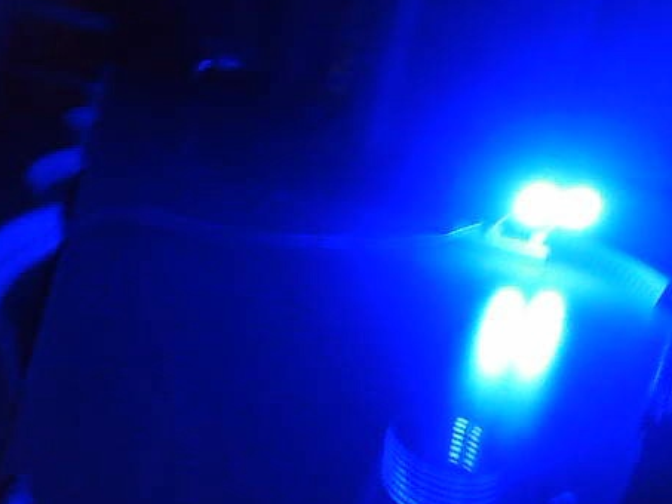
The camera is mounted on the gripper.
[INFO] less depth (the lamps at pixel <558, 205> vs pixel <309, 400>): pixel <309, 400>
